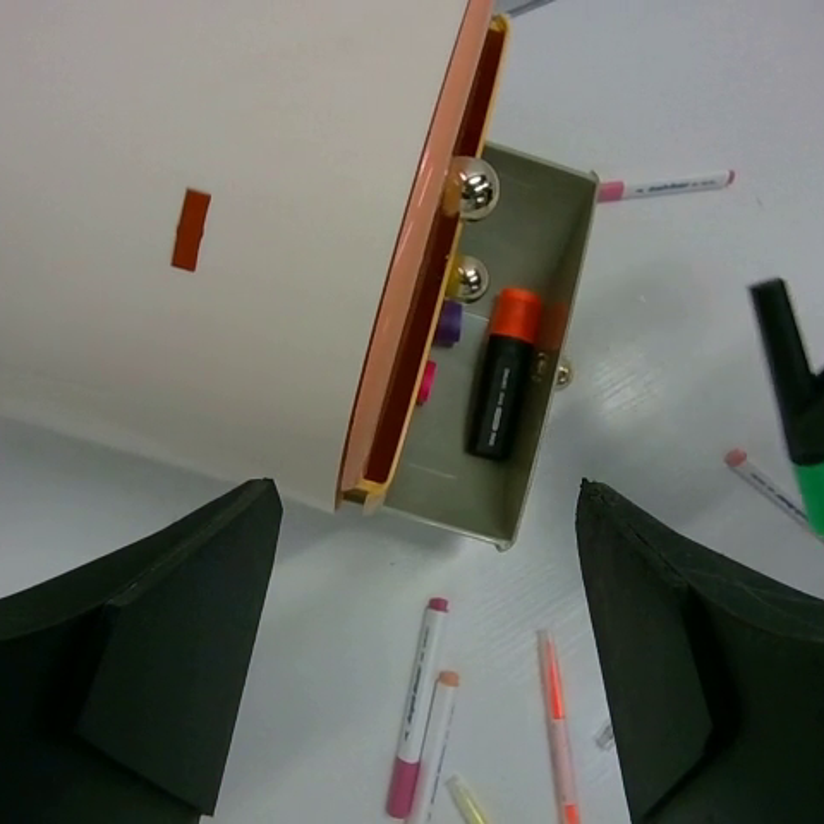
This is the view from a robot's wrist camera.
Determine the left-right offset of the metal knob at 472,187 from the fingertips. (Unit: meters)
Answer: right 0.015
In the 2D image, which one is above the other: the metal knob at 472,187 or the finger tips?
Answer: the metal knob at 472,187
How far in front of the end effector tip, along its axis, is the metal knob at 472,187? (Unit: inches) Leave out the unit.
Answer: 5.0
